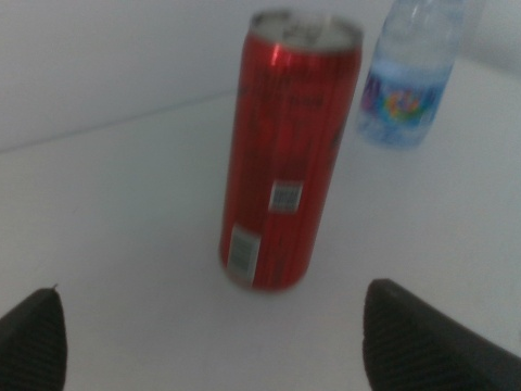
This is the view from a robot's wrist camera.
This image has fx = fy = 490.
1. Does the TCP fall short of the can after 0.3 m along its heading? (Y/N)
N
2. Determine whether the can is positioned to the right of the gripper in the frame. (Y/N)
Y
